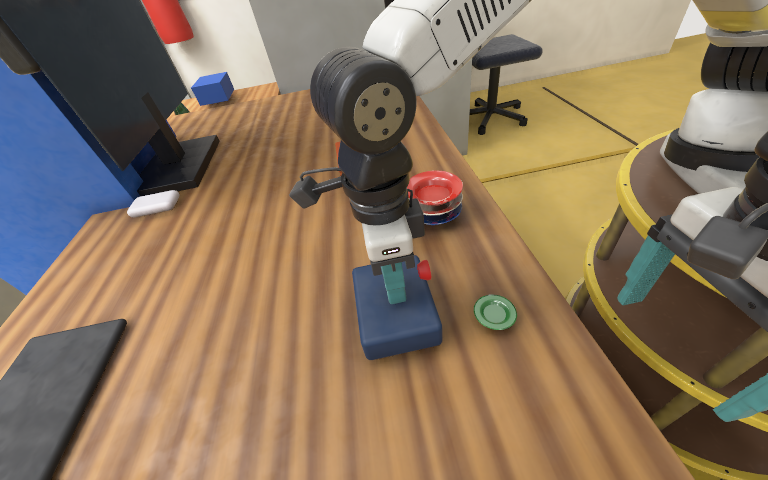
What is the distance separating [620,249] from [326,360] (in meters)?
0.741

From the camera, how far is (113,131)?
68.9cm

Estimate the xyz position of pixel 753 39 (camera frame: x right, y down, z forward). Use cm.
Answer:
(48.8, -26.5, 42.7)

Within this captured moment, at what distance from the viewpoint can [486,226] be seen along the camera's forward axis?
0.613 m

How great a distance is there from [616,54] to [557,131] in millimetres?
1657

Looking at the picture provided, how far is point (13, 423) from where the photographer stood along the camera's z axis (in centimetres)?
43.5

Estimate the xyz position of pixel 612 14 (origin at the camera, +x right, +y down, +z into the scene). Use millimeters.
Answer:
(2156, -2128, 3051)

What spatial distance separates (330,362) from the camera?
455mm

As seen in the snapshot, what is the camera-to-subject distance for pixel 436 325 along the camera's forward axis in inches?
16.55

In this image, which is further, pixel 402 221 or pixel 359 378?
pixel 359 378

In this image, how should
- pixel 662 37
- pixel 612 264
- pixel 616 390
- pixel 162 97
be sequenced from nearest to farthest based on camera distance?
pixel 616 390
pixel 612 264
pixel 162 97
pixel 662 37

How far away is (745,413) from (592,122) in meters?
2.881

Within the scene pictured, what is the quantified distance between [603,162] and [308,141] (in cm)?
207.8

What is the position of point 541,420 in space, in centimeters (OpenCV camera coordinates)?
(18.0, 20.7, 37.0)

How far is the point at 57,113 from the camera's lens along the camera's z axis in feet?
2.208

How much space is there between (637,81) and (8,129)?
4.087 metres

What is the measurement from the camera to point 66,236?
86.5cm

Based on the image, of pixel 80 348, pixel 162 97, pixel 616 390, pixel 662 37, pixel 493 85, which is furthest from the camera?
pixel 662 37

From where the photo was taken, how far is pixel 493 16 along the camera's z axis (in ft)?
0.836

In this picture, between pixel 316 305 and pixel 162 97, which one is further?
pixel 162 97

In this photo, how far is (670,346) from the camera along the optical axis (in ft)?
1.974

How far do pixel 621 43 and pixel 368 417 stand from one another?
4320mm

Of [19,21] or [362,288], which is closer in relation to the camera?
[362,288]
